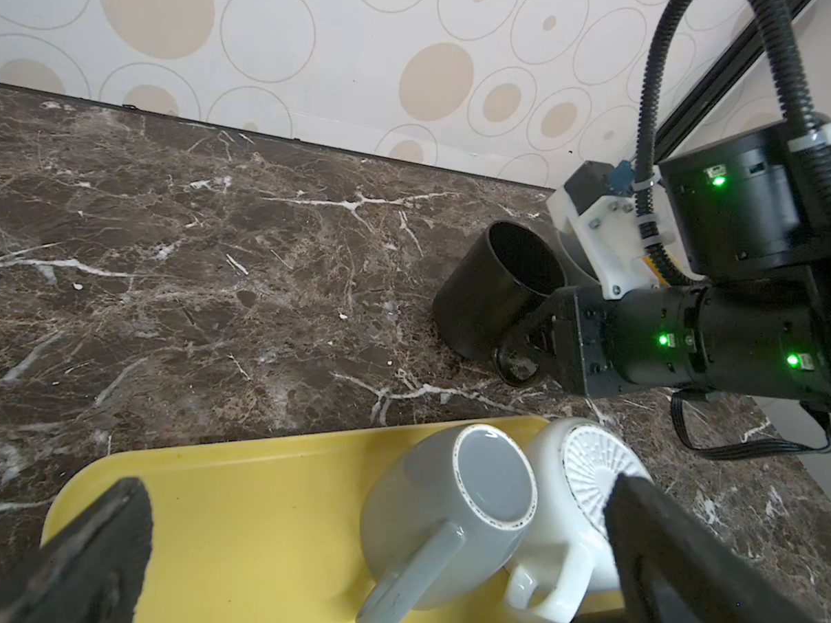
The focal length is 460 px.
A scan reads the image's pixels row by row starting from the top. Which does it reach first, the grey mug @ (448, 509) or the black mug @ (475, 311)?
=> The black mug.
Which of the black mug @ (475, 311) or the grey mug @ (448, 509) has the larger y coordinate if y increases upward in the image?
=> The black mug.
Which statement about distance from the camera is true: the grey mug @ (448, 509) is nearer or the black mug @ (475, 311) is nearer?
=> The grey mug is nearer.
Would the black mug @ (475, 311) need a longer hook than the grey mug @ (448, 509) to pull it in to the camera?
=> Yes.
